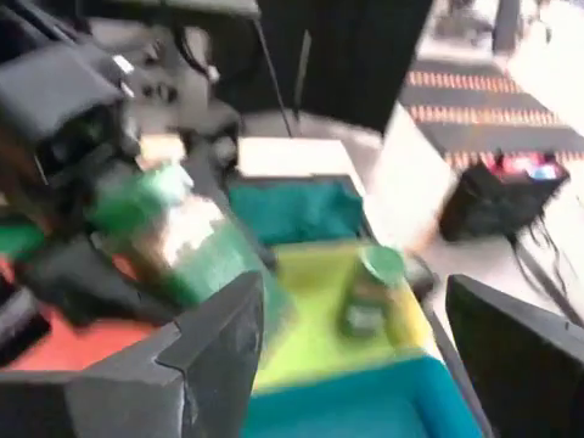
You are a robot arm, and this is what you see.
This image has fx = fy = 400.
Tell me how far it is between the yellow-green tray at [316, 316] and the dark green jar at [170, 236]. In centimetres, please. About 27 cm, straight-line.
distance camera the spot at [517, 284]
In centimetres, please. 171 cm from the camera.
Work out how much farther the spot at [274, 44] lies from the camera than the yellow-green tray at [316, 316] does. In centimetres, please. 163 cm.
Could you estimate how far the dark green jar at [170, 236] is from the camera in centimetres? Around 18 cm.
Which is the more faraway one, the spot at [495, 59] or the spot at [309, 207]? The spot at [495, 59] is the farther one.
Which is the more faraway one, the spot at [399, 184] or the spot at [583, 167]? The spot at [583, 167], by depth.
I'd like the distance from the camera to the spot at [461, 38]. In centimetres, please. 432 cm, roughly.
